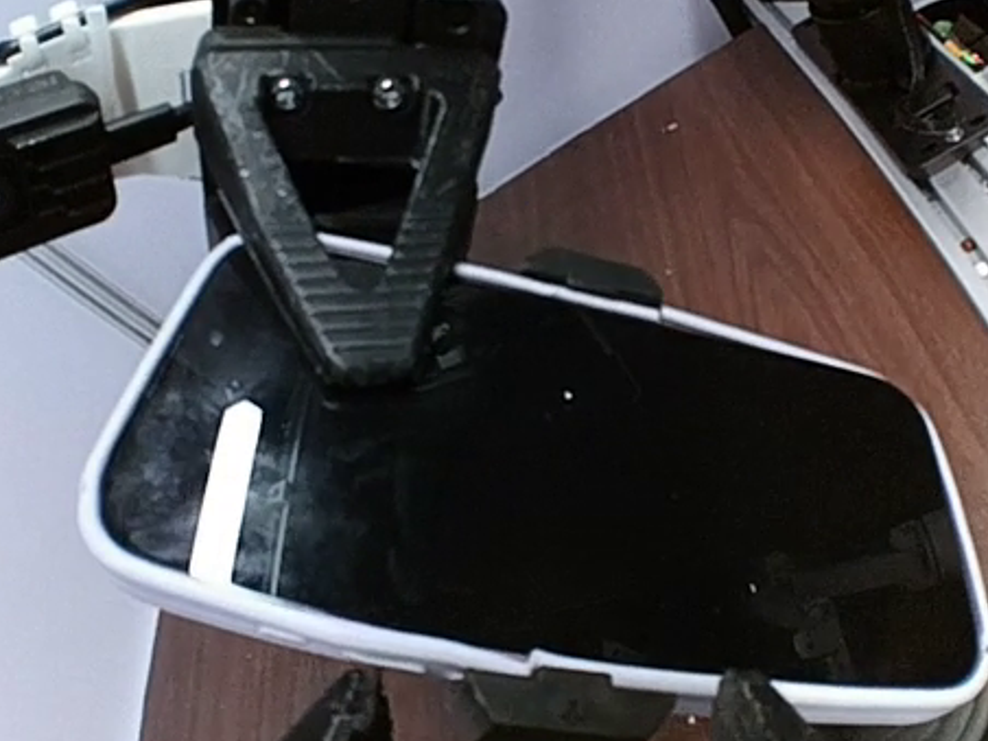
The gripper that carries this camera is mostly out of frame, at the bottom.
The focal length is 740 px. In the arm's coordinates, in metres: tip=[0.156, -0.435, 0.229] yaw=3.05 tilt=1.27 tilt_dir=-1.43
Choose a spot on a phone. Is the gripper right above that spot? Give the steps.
Phone: at (659, 497)
Going straight down, the gripper lands at: (551, 710)
Gap right in the image ~ 0.016 m
Gap up in the image ~ 0.033 m
Image right, in the arm's axes = (cos(yaw), sin(yaw)) = (cos(3.05), sin(3.05)) = (-0.996, 0.091)
Image up, in the arm's axes = (-sin(yaw), cos(yaw)) = (-0.091, -0.996)
Move = gap right * image right + gap up * image up = 0.016 * (-0.996, 0.091) + 0.033 * (-0.091, -0.996) = (-0.019, -0.031) m
New position = tip + move = (0.156, -0.435) + (-0.019, -0.031) = (0.137, -0.466) m
Distance to move = sqrt((-0.019)**2 + (-0.031)**2) = 0.036 m
Lined up (within 0.02 m)? 0.036 >= 0.02, so no
